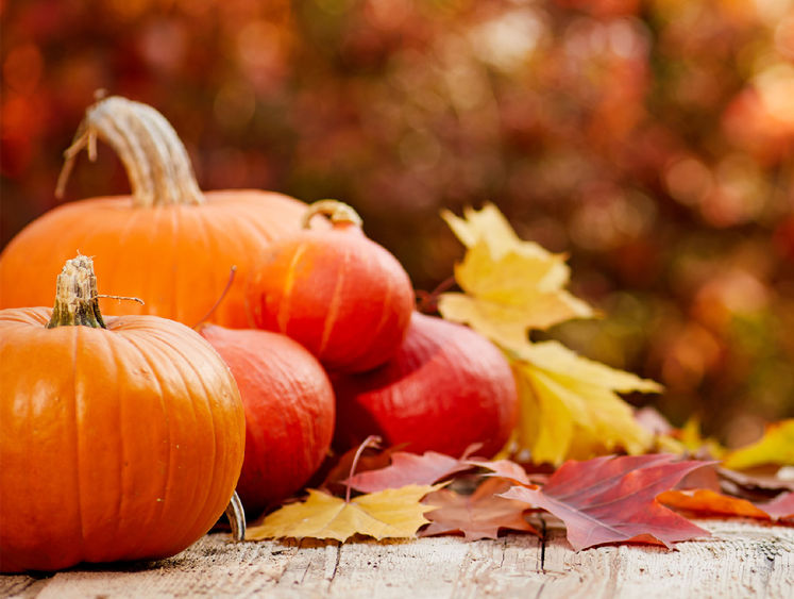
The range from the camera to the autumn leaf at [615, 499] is 1.17 metres.
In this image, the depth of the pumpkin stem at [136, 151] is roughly 1.44 metres.
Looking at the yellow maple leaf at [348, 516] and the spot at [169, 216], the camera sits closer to the yellow maple leaf at [348, 516].
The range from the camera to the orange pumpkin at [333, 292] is 1.27 metres.
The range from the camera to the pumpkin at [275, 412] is 1.20 metres.
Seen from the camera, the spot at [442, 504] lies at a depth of 1.23 metres.
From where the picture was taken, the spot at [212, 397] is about 1.07 metres away.
